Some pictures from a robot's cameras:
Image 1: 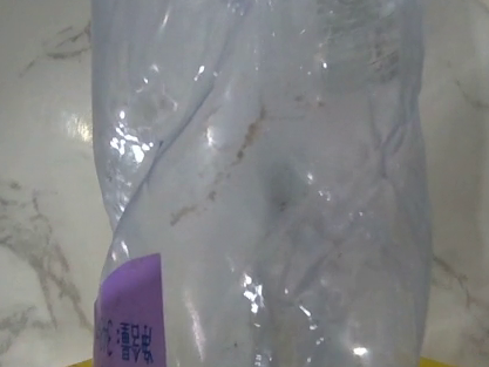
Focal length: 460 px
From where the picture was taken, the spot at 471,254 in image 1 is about 100 millimeters away.
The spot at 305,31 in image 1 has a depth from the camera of 105 millimeters.
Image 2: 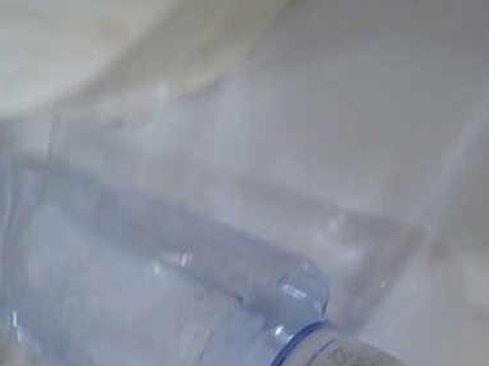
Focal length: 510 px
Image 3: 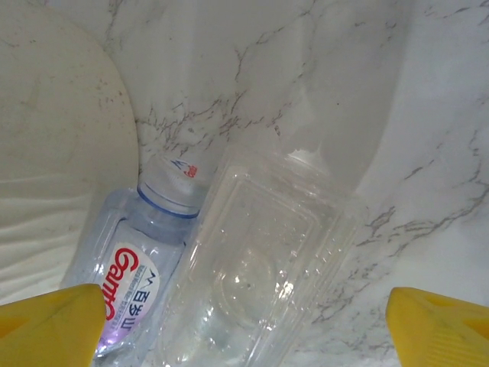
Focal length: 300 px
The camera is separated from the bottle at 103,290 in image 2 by 201 millimeters.
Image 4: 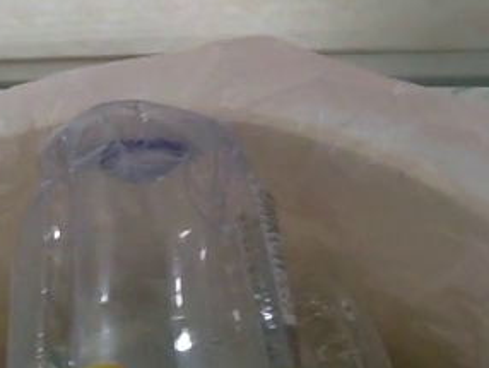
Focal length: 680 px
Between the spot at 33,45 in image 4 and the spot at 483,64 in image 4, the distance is 364 millimeters.
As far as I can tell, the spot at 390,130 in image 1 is 103 millimeters from the camera.
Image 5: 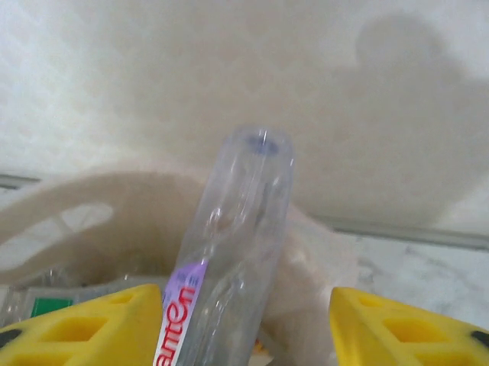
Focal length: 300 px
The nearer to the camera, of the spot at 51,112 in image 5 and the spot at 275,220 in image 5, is the spot at 275,220 in image 5.
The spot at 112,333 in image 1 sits 63 millimeters from the camera.
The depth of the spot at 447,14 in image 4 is 455 millimeters.
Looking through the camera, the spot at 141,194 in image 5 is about 216 millimeters away.
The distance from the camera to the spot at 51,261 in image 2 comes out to 228 millimeters.
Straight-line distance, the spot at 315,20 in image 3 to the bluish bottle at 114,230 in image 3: 141 millimeters.
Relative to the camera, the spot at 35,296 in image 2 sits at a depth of 241 millimeters.
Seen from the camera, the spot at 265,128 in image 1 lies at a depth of 101 millimeters.
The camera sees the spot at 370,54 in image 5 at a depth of 328 millimeters.
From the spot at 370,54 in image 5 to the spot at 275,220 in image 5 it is 244 millimeters.
